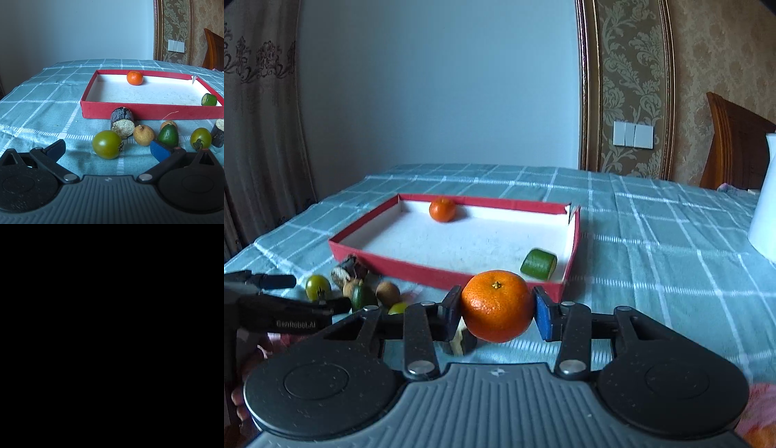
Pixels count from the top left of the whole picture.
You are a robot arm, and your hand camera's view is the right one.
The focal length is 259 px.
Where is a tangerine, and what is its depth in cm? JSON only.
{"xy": [498, 305], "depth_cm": 11.2}
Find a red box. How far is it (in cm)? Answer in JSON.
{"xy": [417, 267], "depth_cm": 26.0}
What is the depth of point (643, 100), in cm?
75.8
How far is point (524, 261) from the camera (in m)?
0.28
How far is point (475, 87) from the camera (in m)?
0.85
